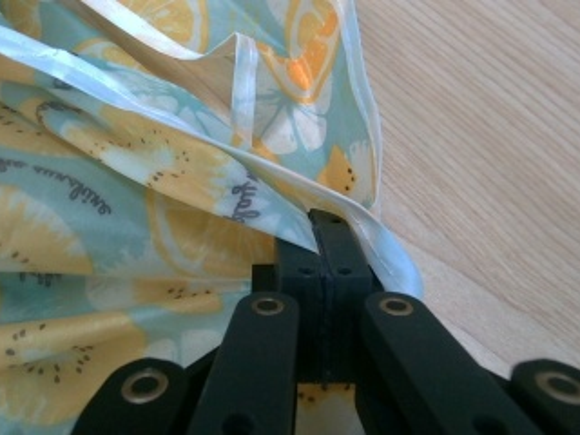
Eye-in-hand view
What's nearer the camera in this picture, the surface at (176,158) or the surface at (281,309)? The surface at (281,309).
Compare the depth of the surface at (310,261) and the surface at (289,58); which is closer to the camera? The surface at (310,261).
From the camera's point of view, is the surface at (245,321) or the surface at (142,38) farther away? The surface at (142,38).
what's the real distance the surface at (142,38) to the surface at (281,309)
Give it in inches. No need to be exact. 4 in.
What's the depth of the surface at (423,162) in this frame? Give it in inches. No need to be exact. 5 in.
